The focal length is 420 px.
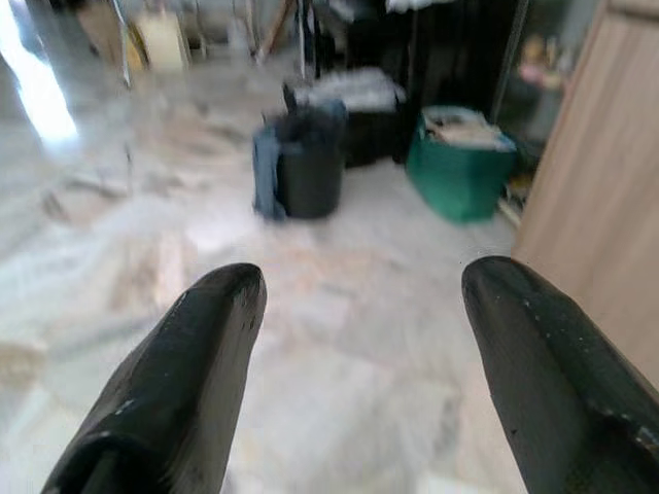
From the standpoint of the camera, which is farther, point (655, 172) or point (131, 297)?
point (131, 297)

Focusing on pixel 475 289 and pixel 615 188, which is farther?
pixel 615 188

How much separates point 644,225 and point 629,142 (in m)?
0.156

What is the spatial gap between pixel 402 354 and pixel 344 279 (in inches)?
10.99

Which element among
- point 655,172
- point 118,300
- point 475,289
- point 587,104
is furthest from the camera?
point 118,300

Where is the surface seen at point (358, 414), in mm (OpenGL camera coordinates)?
(61, -357, -873)

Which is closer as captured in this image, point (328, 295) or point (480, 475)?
point (480, 475)

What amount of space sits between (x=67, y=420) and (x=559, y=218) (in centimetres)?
115.6

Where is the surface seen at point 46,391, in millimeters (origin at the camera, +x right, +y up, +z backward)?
(-620, -321, -905)

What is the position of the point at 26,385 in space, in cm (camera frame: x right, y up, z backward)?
(-67.2, -31.1, -91.5)

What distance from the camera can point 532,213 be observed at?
102.0 centimetres

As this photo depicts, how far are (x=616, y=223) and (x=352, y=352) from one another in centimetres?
61.6

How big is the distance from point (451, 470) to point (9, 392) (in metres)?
0.945

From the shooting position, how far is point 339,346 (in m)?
0.996

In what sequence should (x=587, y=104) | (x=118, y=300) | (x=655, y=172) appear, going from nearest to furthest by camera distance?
(x=655, y=172), (x=587, y=104), (x=118, y=300)

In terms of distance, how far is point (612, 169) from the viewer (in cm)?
80.3

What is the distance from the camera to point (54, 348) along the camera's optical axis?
98.7 centimetres

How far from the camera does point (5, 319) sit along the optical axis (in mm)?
1052

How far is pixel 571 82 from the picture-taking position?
0.858 m

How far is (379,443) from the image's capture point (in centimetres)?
83.1

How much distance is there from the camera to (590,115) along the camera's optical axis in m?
0.831

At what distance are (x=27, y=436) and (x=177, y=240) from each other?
2.042 ft

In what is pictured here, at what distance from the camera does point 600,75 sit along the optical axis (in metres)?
0.799
